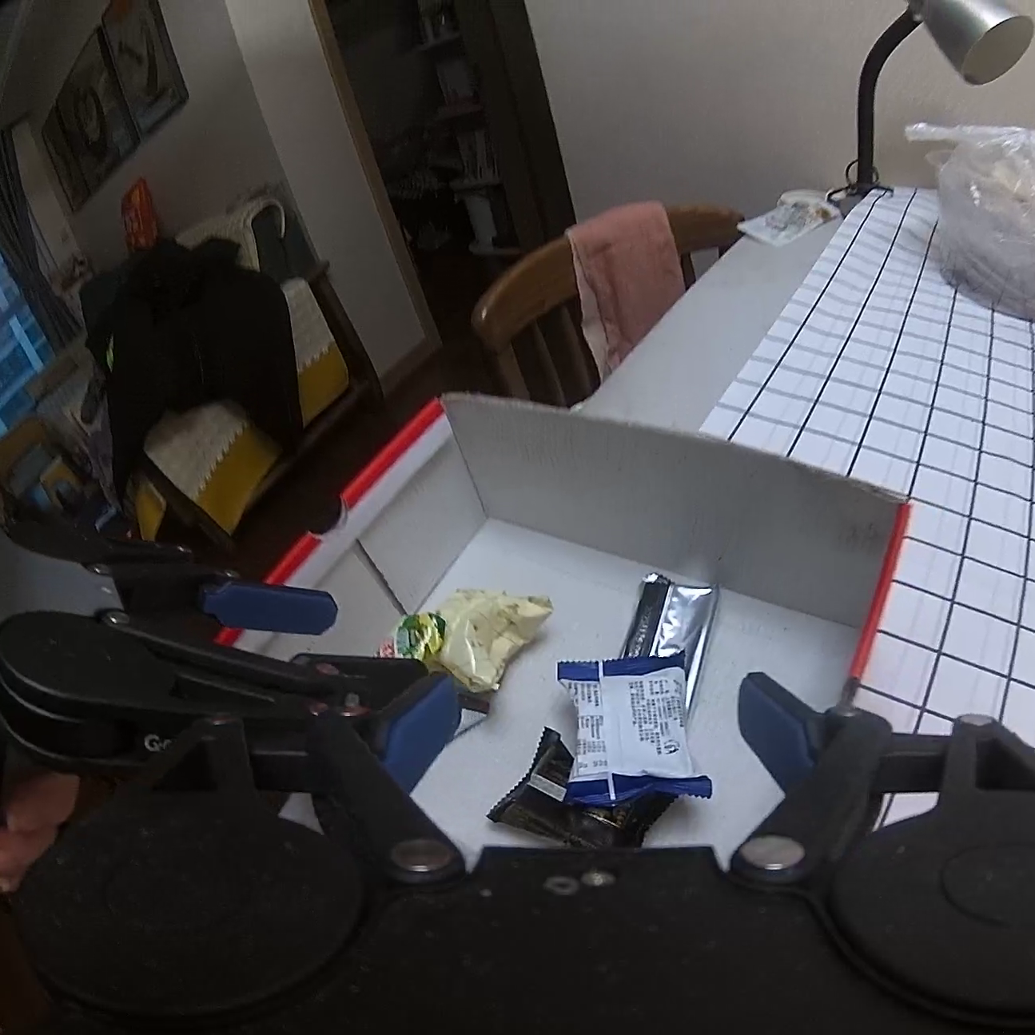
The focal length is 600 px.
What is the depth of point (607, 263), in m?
0.748
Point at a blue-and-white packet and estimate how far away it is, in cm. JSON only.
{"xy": [632, 741], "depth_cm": 26.1}
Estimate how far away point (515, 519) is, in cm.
41.8
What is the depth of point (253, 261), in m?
1.430
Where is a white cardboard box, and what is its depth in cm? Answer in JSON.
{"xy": [521, 499], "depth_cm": 39.5}
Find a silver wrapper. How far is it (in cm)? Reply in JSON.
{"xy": [672, 615], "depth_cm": 32.3}
